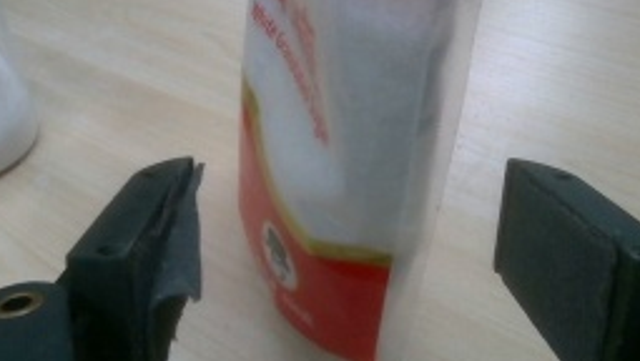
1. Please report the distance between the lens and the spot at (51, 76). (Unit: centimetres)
30.2 centimeters.
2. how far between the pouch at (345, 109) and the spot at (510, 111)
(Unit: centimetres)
21.4 centimeters.
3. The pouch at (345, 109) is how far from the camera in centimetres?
10.9 centimeters.
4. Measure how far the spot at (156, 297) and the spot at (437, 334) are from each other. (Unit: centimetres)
13.6 centimeters.
